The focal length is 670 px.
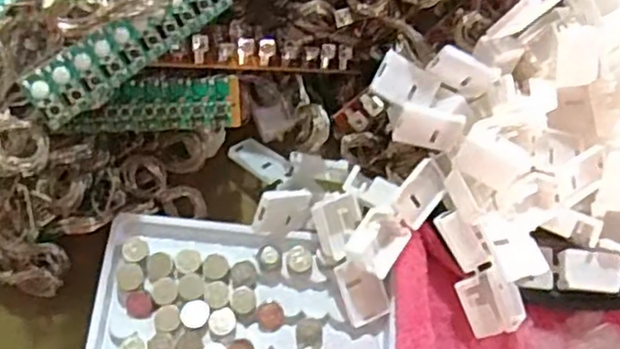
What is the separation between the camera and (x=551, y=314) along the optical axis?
31.6 centimetres

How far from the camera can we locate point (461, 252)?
11.49 inches

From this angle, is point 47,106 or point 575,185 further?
point 575,185

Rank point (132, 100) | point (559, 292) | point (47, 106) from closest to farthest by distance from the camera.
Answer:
1. point (47, 106)
2. point (132, 100)
3. point (559, 292)

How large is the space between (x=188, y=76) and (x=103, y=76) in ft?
0.147

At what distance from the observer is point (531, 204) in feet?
0.999

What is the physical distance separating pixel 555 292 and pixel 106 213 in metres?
0.206

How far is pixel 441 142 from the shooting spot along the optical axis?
0.290 meters

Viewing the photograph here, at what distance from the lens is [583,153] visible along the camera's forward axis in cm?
30.3

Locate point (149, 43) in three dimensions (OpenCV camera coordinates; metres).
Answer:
(-0.064, -0.052, 0.263)

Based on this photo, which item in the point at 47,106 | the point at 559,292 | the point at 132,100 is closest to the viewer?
the point at 47,106

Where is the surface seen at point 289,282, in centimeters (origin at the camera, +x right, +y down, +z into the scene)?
(-0.9, 4.8, 30.3)

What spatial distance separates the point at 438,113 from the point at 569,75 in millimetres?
58

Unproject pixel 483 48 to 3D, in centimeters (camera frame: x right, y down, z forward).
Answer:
(7.5, -5.4, 28.8)

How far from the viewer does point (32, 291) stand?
29.6cm

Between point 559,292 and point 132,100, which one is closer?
point 132,100

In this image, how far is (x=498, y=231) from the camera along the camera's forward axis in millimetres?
279

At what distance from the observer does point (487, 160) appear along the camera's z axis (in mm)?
278

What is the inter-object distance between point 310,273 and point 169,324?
0.064m

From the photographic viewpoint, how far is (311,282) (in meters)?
0.303

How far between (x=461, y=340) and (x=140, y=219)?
154 mm

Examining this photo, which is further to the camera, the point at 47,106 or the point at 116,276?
the point at 116,276

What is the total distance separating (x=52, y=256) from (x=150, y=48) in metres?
0.104
